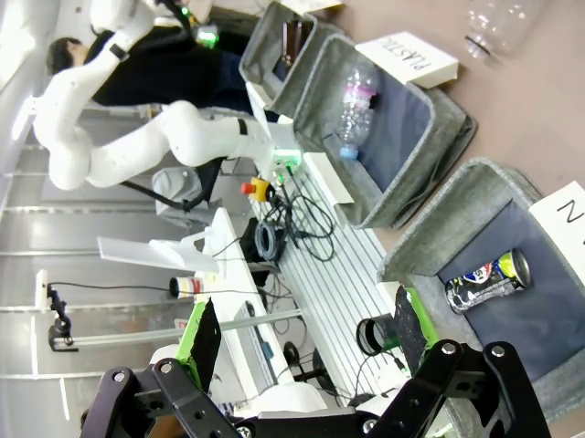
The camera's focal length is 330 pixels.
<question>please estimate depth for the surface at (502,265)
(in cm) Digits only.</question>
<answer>33.5</answer>
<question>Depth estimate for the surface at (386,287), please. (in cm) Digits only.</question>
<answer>42.7</answer>
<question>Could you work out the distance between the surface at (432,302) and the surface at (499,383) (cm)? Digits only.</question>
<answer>39.1</answer>
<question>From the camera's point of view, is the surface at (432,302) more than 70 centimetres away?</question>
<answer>nope</answer>
